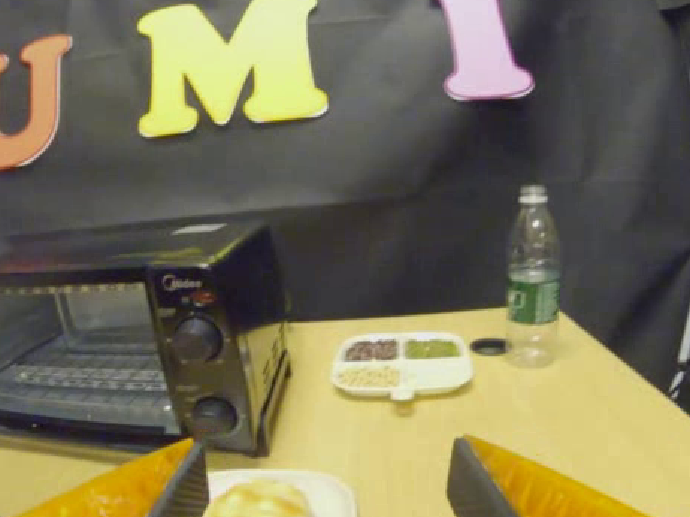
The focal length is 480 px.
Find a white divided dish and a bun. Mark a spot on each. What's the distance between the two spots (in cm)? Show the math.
White divided dish: at (403, 377), depth ≈ 49.8 cm
Bun: at (257, 511), depth ≈ 25.3 cm
Difference in the image plane ≈ 13.0 cm
Depth difference = 49.8 - 25.3 = 24.5 cm
Distance = sqrt(difference in the image plane^2 + depth difference^2) = sqrt(13.0^2 + 24.5^2) = 27.7 cm
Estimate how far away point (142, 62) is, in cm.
78.3
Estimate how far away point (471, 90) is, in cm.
75.6
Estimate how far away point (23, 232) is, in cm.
84.2
